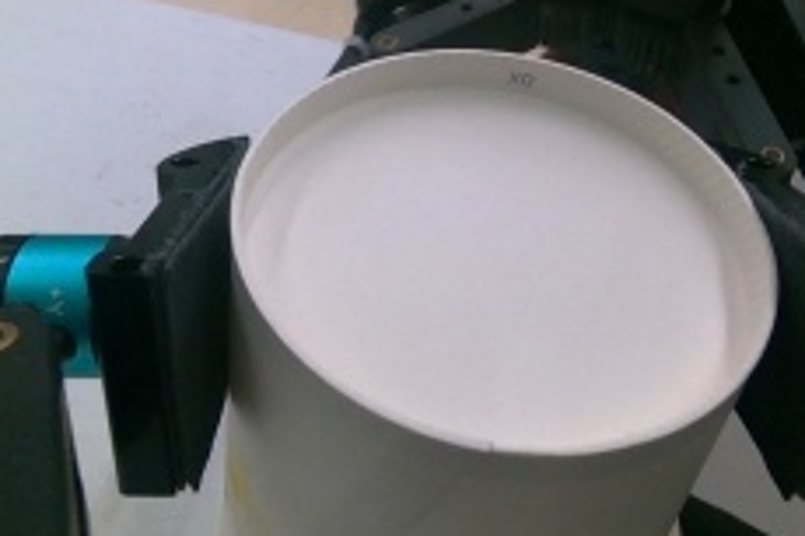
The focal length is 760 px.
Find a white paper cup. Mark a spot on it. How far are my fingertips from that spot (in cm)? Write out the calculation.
Where the fingertips would meet: at (460, 234), depth ≈ 11.4 cm
White paper cup: at (505, 275), depth ≈ 8.5 cm
Forward = object depth - fingertip depth = 8.5 - 11.4 = -2.9 cm
Right of the fingertips ≈ 0.3 cm
Down from the fingertips ≈ 0.3 cm
Straight-line distance = sqrt(forward^2 + right^2 + down^2) = sqrt((-2.9)^2 + 0.3^2 + 0.3^2) = 2.9 cm
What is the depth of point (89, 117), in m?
0.376
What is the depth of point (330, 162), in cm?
9.4
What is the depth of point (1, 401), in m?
0.060
